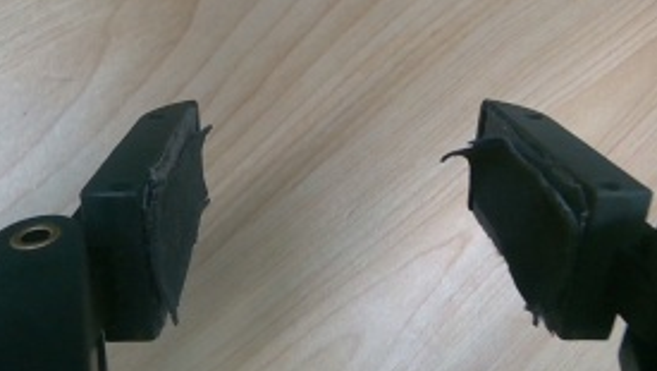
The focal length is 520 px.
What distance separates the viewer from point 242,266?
16.1 cm

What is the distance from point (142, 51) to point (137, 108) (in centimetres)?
2.0

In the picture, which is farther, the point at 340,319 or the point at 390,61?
the point at 390,61

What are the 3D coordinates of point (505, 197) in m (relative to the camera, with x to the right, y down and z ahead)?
(0.033, 0.002, 0.099)

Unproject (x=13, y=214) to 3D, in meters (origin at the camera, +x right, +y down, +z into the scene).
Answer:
(-0.094, 0.009, 0.150)

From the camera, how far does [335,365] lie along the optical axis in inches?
6.33

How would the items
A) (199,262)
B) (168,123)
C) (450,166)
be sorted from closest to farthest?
1. (168,123)
2. (199,262)
3. (450,166)

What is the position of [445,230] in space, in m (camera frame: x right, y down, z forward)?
(0.039, 0.015, 0.176)

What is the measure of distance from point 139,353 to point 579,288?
120mm

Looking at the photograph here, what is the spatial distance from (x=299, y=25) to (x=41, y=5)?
3.41 inches

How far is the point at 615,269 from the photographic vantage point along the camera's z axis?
0.081 metres

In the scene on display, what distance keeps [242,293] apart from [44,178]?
70mm

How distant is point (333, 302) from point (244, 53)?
87 millimetres

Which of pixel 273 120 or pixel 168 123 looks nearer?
pixel 168 123

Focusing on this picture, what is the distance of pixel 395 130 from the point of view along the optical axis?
17.9cm

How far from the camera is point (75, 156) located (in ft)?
0.513

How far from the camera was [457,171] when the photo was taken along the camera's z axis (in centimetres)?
18.1

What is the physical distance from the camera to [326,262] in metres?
0.166

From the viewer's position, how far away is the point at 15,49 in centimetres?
15.9

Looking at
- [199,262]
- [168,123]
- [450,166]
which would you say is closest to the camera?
[168,123]

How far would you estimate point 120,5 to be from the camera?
0.553ft

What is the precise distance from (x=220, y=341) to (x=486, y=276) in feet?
0.287

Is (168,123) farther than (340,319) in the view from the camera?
No
